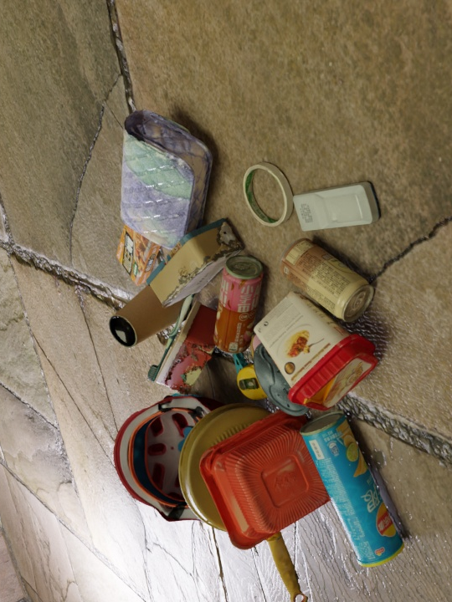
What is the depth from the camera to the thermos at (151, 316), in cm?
128.8
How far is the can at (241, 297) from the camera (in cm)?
113.5
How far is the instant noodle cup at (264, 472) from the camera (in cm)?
112.2
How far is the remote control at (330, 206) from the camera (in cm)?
92.9
